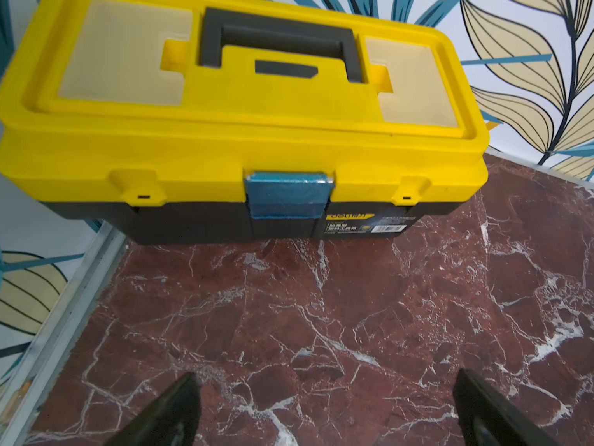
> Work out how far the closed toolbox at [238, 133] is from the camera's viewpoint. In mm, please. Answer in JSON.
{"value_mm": 170}
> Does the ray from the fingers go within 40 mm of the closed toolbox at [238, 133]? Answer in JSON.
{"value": false}
